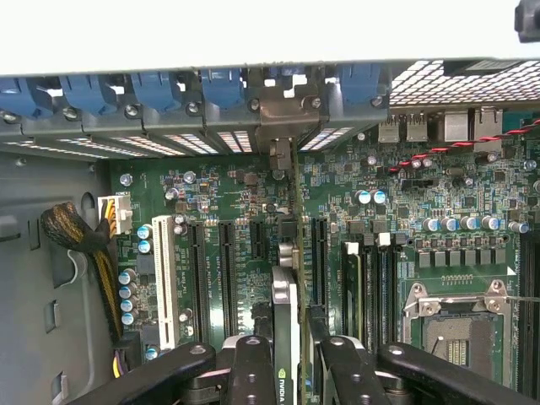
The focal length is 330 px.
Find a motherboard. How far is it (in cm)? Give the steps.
Location: (407, 232)
Edges: (117, 248), (521, 259)
Apparent span = √((521 - 117)² + (259 - 248)²) = 404 px
Physical span ≈ 27.6 cm
Distance from the camera = focal length × physical span / apparent span = 330 × 27.6 / 404 = 22.5 cm
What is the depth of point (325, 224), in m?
0.216
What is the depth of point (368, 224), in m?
0.223
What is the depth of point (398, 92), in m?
0.157
